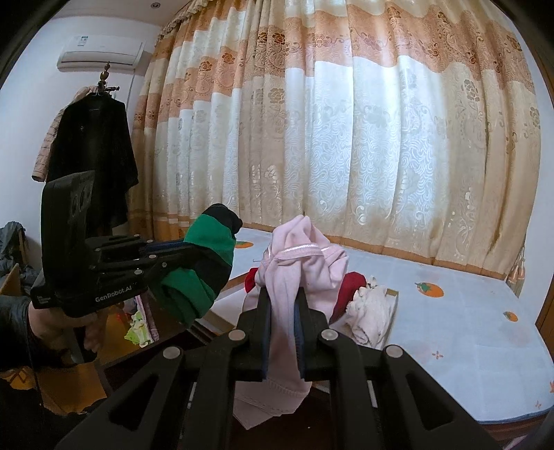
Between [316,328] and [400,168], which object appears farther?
[400,168]

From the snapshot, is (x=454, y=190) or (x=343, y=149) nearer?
(x=454, y=190)

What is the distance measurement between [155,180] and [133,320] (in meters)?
1.01

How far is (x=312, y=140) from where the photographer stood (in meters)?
0.70

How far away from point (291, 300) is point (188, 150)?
1190 millimetres

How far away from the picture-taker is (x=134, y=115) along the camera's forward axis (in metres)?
1.23

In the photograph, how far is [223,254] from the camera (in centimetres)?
21.9

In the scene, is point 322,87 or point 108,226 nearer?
point 322,87

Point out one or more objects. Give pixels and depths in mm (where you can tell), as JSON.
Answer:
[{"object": "stand", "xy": [104, 76]}, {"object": "pale pink cotton garment", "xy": [305, 256], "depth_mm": 114}]

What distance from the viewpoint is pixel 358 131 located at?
596 millimetres

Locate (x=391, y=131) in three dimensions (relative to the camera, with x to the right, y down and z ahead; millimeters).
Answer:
(357, -341, 551)

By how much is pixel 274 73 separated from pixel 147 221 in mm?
1396

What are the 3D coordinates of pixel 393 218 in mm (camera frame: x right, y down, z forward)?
(372, -64, 622)

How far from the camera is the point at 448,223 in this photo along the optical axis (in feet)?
1.67

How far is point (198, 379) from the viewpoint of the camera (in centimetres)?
5.1

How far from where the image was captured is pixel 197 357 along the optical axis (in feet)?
0.22

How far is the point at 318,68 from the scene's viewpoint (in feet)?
1.92

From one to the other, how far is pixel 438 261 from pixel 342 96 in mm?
646
